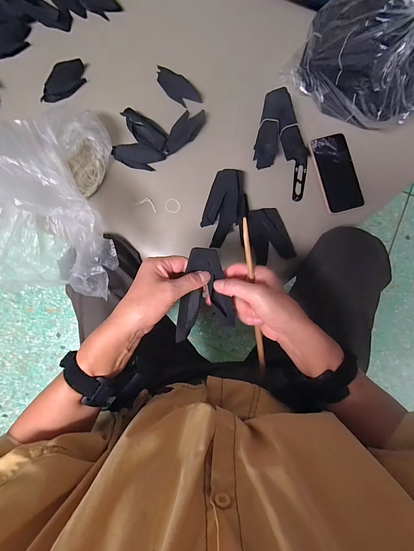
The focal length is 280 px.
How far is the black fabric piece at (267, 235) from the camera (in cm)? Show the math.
Opposite edges: (252, 210), (265, 265)
Actual size ≈ 11.0 cm
Apparent size = √((265 - 252)² + (265 - 210)²) = 57 px
Depth = focal length · actual size / apparent size = 280 · 11.0 / 57 = 54.0 cm
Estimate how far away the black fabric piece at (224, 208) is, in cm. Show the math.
Opposite edges: (239, 170), (213, 247)
Actual size ≈ 15.9 cm
Apparent size = √((239 - 213)² + (247 - 170)²) = 81 px
Depth = focal length · actual size / apparent size = 280 · 15.9 / 81 = 55.0 cm
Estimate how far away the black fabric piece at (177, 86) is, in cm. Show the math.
Opposite edges: (157, 66), (202, 102)
Actual size ≈ 11.7 cm
Apparent size = √((202 - 157)² + (102 - 66)²) = 58 px
Depth = focal length · actual size / apparent size = 280 · 11.7 / 58 = 56.5 cm
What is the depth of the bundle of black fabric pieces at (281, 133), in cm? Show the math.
Opposite edges: (271, 90), (271, 166)
Actual size ≈ 14.4 cm
Apparent size = 166 - 90 = 76 px
Depth = focal length · actual size / apparent size = 280 · 14.4 / 76 = 53.1 cm
